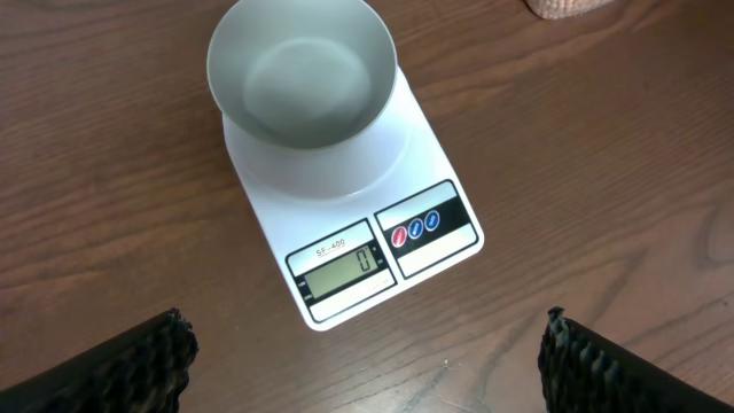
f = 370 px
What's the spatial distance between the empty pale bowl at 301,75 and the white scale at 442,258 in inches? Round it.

roughly 7 in

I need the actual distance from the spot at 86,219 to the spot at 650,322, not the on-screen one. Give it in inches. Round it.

roughly 18 in

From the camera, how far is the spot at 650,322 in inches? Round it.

roughly 12 in

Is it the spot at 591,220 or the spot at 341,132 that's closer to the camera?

the spot at 341,132

